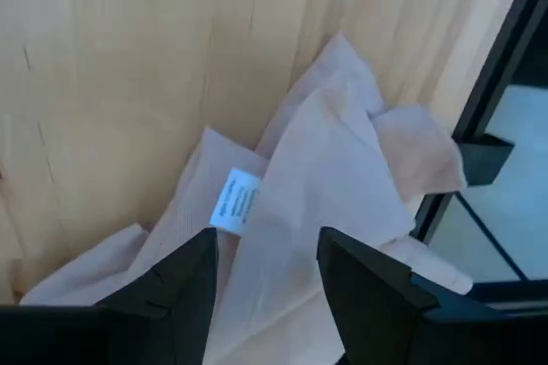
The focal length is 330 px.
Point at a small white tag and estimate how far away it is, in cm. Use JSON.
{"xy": [237, 196], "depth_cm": 12.6}
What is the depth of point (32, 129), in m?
0.133
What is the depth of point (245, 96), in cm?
14.3
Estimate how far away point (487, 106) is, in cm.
16.9
